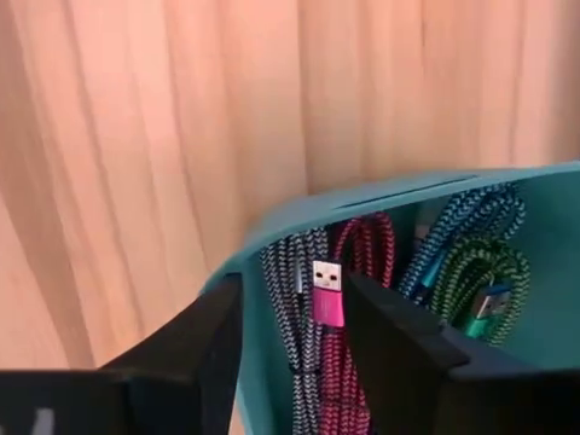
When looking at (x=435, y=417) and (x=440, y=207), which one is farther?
(x=440, y=207)

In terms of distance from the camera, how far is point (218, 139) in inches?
7.02

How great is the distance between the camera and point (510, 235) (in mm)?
172

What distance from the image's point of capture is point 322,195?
183 millimetres

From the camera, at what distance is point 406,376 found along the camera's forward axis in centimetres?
7.3

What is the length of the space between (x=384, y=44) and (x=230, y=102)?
0.073 metres

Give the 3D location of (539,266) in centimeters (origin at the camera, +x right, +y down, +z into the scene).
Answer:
(10.9, 2.1, 18.0)

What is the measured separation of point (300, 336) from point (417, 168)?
9.6 cm

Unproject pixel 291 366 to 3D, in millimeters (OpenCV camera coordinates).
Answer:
(1, 70, 186)

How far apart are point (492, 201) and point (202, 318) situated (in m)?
0.136

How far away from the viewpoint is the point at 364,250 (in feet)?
0.566

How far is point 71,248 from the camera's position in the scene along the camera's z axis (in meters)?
0.182

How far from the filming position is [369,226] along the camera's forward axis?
0.172 m

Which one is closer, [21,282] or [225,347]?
[225,347]

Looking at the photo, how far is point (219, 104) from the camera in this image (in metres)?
0.175

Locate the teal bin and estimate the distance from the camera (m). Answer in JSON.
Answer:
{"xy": [554, 230], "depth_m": 0.169}

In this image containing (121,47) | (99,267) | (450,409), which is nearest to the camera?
(450,409)

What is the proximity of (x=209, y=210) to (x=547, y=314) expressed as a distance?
0.161 meters
